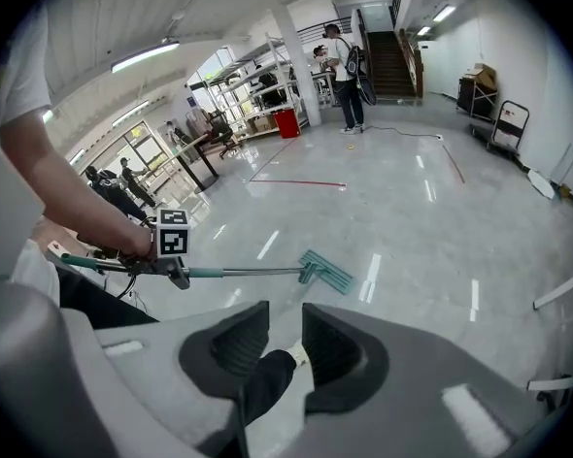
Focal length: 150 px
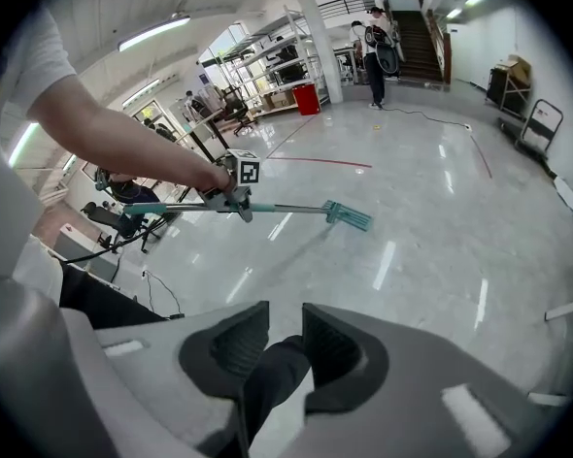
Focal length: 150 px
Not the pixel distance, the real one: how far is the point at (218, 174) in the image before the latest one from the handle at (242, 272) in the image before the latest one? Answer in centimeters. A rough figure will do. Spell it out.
two hundred twenty-two centimetres

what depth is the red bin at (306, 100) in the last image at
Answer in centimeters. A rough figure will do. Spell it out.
one hundred eighty centimetres

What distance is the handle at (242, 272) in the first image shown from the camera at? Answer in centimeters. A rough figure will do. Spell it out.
forty-one centimetres

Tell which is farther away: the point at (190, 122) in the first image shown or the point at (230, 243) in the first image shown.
the point at (190, 122) in the first image shown

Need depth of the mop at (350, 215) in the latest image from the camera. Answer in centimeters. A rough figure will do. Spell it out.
eighty-four centimetres

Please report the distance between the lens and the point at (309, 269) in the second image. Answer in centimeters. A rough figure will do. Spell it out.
seventy-five centimetres

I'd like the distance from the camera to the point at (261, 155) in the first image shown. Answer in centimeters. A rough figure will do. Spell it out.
two hundred fifteen centimetres

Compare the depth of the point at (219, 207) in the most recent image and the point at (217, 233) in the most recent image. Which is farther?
the point at (217, 233) in the most recent image

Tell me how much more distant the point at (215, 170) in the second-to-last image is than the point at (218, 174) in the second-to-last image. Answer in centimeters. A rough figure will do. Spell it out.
thirty-three centimetres

